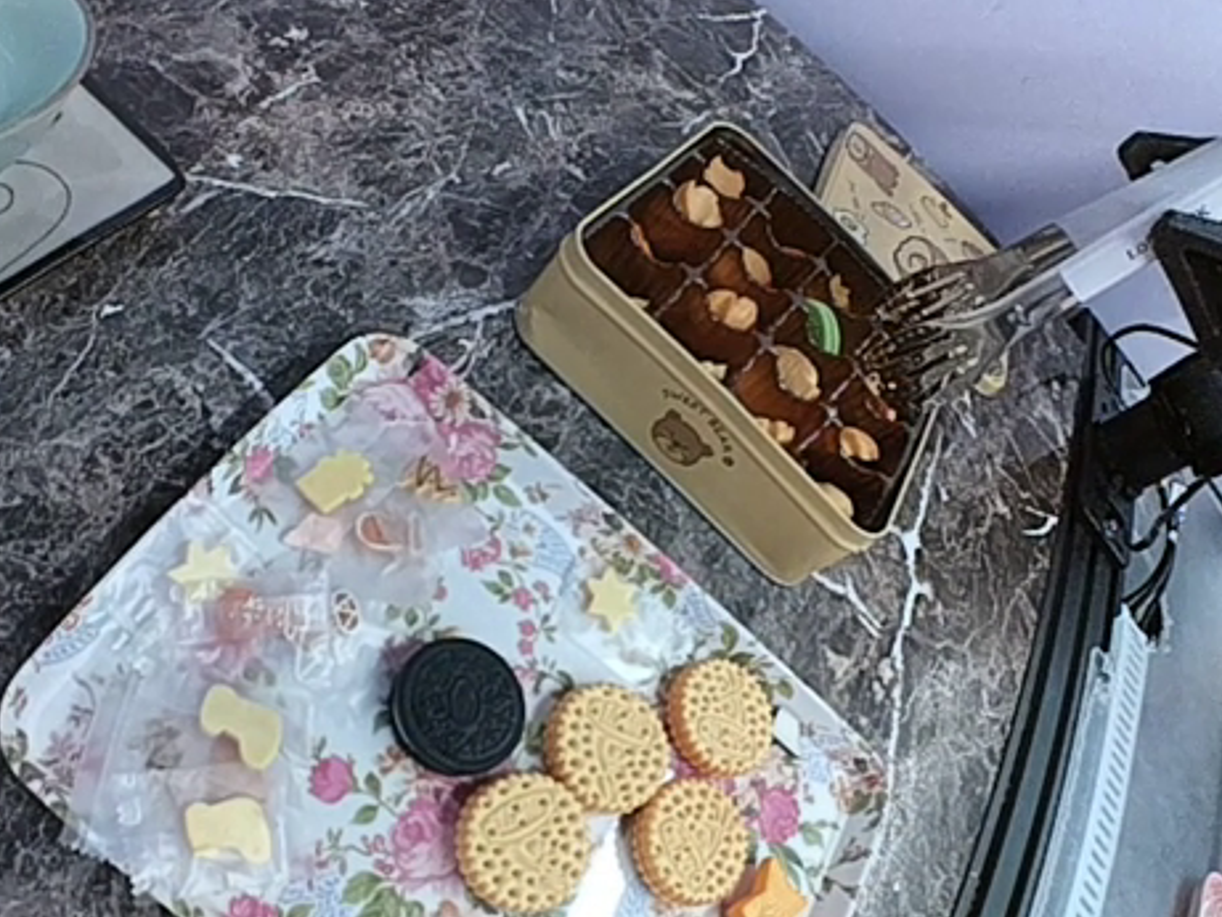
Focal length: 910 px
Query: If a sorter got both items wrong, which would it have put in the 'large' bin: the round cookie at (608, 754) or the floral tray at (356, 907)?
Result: The round cookie.
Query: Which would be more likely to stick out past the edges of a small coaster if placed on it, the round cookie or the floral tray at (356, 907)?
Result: The floral tray.
